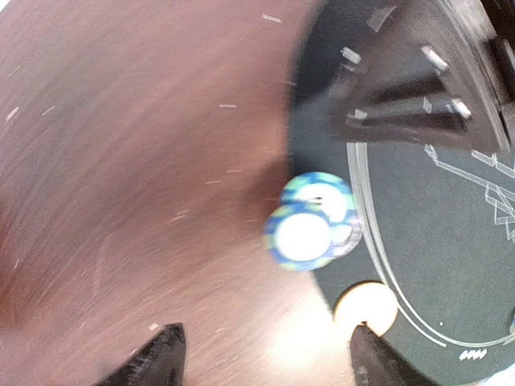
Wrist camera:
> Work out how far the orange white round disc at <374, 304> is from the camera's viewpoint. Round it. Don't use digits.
eighteen centimetres
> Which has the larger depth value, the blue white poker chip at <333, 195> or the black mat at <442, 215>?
the black mat
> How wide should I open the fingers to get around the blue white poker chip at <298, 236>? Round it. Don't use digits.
four centimetres
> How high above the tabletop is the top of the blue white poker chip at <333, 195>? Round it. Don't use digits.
three centimetres
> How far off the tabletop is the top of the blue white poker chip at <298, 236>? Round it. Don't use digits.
three centimetres
